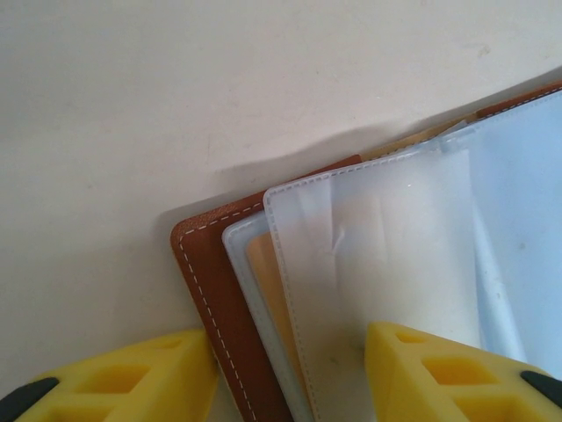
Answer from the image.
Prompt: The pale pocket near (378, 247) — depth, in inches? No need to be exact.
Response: ~4 in

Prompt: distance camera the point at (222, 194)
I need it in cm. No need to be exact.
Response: ~9 cm

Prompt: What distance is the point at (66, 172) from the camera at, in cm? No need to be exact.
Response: ~8 cm

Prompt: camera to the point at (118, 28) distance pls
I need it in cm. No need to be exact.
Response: ~8 cm

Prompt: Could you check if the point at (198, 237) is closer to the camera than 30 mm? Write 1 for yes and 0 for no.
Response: 0

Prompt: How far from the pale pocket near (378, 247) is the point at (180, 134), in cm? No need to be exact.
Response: ~6 cm

